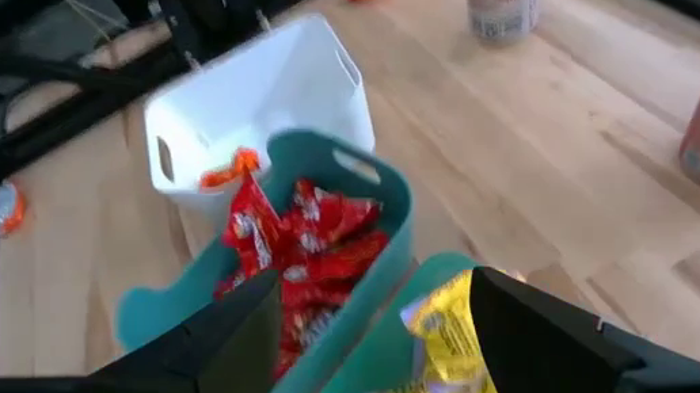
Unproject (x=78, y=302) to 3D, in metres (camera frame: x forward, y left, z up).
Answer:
(0.423, 0.269, -0.105)

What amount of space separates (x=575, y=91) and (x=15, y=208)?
2.036 ft

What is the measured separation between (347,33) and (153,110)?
0.24 meters

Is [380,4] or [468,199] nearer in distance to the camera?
[468,199]

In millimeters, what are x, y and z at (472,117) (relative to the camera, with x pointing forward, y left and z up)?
(409, -112, 73)

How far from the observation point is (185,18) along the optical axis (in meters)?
0.58

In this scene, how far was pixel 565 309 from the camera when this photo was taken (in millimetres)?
80

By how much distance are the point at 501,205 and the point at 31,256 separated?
499 millimetres

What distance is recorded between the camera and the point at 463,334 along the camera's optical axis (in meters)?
0.23

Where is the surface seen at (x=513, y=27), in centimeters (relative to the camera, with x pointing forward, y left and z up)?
(42.7, -15.6, 16.1)

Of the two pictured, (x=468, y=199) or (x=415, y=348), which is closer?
(x=415, y=348)

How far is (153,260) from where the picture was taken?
1.394ft

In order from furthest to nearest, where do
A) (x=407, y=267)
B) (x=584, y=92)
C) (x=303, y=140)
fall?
(x=584, y=92)
(x=303, y=140)
(x=407, y=267)

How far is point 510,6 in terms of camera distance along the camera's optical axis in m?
0.41

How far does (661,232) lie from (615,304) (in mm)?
64

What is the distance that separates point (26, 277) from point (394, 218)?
41.4 cm

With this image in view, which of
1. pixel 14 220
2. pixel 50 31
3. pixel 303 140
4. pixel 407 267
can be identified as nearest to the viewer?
pixel 407 267

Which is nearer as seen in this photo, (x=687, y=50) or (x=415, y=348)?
(x=415, y=348)

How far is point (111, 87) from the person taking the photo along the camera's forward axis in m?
0.56

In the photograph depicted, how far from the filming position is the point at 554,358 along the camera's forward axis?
2.81 inches

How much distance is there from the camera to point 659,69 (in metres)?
0.38

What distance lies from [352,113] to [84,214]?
344 millimetres

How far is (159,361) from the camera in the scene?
0.06 metres
